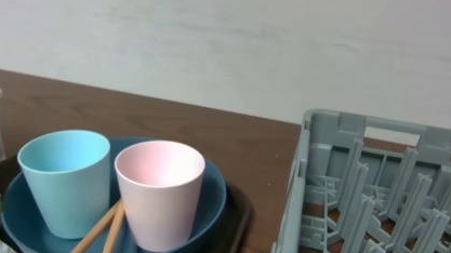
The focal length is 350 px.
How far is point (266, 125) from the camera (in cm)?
58.9
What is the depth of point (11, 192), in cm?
31.2
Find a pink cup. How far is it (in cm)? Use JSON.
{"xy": [160, 164], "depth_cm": 32.7}
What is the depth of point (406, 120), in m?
0.55
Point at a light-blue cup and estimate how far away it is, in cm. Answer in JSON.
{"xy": [64, 159], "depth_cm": 33.2}
